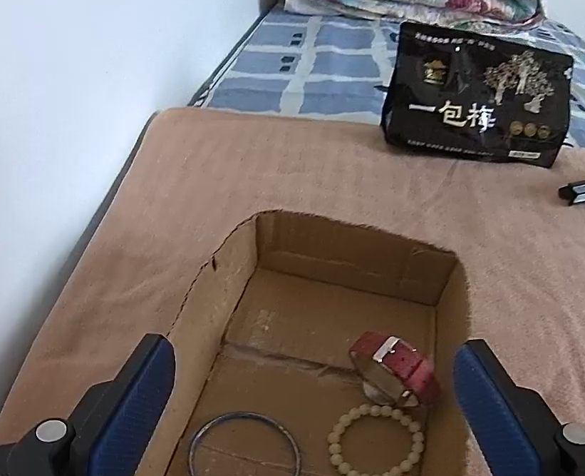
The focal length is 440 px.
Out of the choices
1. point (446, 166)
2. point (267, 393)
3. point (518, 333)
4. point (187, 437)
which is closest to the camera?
point (187, 437)

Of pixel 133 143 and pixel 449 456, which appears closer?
pixel 449 456

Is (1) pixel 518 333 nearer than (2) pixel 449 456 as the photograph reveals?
No

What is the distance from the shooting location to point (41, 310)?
1.133ft

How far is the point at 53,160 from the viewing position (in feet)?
1.143

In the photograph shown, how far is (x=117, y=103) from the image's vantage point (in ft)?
1.470

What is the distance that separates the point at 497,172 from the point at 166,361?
48.5cm

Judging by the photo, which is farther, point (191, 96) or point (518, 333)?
point (191, 96)

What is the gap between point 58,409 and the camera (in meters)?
0.266

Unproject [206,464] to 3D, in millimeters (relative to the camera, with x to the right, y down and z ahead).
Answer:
(-55, 141, 245)

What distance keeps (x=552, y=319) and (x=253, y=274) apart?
263 mm

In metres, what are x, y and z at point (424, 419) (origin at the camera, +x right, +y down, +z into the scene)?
(0.087, 0.123, 0.268)

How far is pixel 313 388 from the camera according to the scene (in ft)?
0.944

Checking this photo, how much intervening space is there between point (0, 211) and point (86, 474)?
0.981ft

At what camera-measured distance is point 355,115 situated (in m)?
0.594

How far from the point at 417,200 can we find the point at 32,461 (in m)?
0.433

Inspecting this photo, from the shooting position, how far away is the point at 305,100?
0.636m

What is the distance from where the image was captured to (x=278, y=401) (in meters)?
0.281

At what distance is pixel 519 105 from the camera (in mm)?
466

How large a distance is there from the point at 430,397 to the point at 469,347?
0.162 metres

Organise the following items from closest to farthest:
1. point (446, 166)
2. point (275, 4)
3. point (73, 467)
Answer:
point (73, 467) < point (446, 166) < point (275, 4)

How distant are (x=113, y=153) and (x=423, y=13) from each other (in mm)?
885

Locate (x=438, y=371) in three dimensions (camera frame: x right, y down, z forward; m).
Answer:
(0.101, 0.093, 0.284)
